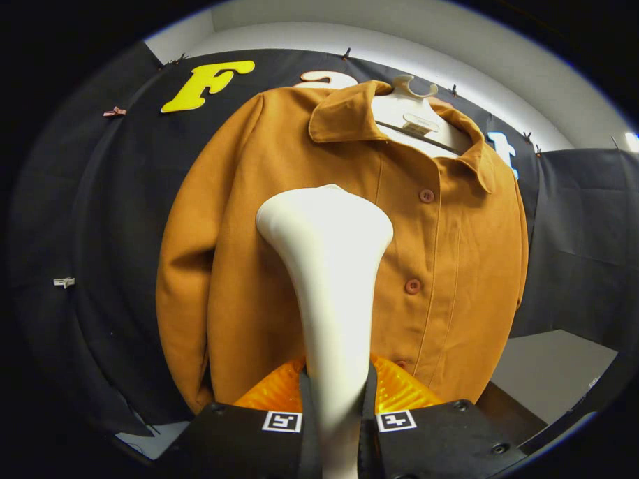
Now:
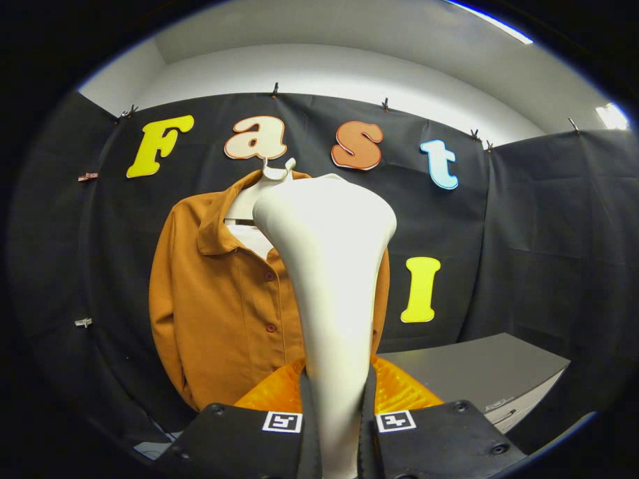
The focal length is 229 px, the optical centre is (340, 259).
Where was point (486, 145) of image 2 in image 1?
[536, 149]
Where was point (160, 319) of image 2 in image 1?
[187, 260]
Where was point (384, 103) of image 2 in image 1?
[452, 89]
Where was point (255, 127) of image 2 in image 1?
[326, 79]
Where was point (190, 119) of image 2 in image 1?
[250, 63]
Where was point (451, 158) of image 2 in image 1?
[512, 152]
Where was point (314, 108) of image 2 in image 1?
[389, 77]
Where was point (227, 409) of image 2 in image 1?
on the gripper
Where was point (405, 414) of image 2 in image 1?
on the gripper
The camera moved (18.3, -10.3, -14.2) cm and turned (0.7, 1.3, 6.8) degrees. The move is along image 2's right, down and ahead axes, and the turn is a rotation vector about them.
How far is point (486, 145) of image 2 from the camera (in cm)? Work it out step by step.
Same point in image 1: (536, 149)
Lens distortion: too large to triangulate
Estimated depth ≈ 98.4 cm
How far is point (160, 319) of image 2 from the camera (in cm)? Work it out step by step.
Same point in image 1: (187, 260)
Lens distortion: too large to triangulate
Estimated depth ≈ 29.8 cm
